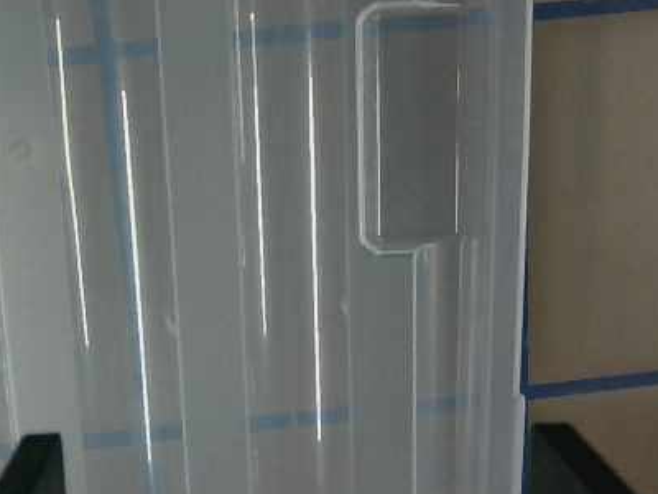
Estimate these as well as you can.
Input: whats the distance to the notch at (418, 129) from the gripper fingers
Output: It measures 0.314 m.
